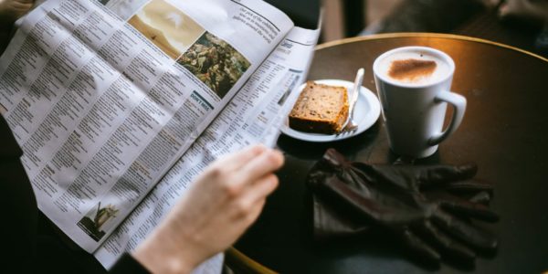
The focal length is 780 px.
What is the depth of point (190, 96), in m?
0.979
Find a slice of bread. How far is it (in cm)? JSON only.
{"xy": [320, 109], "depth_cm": 106.8}
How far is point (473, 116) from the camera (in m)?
1.075
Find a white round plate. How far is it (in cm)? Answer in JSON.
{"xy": [360, 116], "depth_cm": 108.3}
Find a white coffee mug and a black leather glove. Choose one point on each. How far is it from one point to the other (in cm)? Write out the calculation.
White coffee mug: at (416, 99), depth ≈ 94.7 cm
Black leather glove: at (405, 204), depth ≈ 91.1 cm
Difference across the image ≈ 12.6 cm
Depth difference = 94.7 - 91.1 = 3.6 cm
Distance = sqrt(difference across the image^2 + depth difference^2) = sqrt(12.6^2 + 3.6^2) = 13.1 cm
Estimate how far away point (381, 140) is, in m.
1.056
